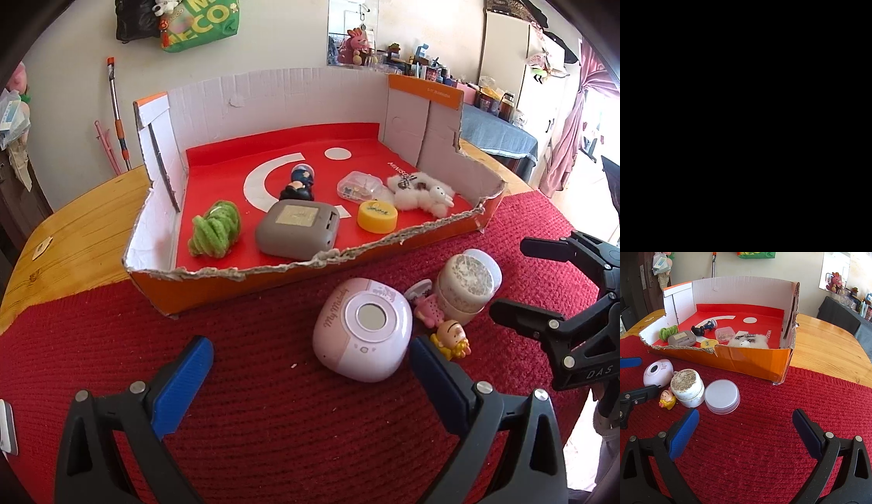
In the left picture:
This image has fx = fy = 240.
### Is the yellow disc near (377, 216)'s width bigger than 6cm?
No.

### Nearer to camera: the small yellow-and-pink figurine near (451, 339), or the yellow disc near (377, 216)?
The small yellow-and-pink figurine.

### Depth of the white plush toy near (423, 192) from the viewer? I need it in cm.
Approx. 16cm.

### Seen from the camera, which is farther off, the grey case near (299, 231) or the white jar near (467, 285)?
The grey case.

